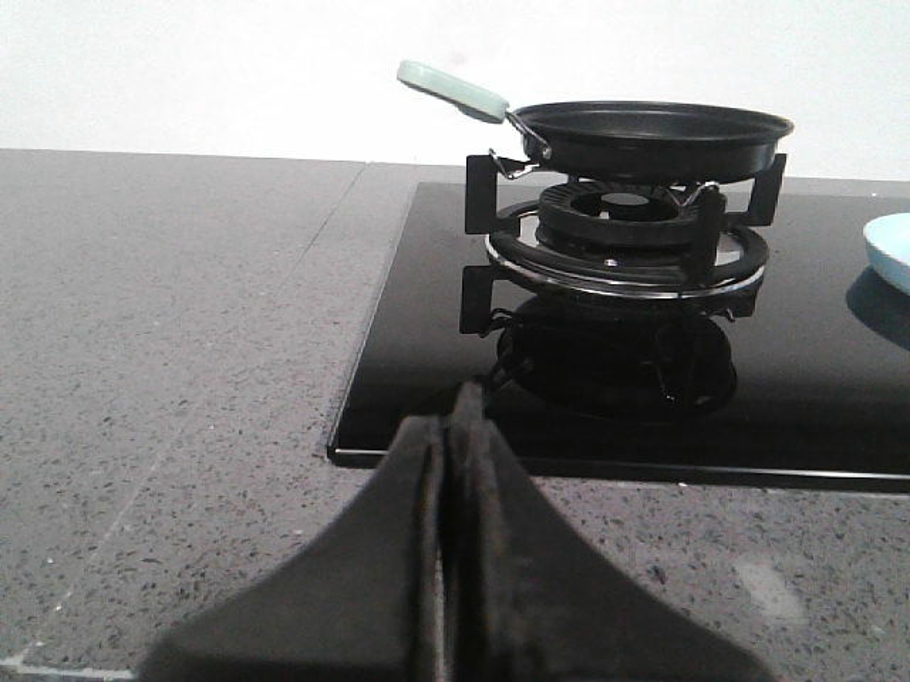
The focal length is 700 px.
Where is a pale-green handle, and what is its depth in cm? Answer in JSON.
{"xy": [478, 103], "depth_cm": 37.5}
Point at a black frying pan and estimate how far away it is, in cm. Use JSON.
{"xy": [636, 142], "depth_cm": 35.7}
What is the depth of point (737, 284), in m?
0.40
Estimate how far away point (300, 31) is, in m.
0.67
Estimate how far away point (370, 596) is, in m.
0.07
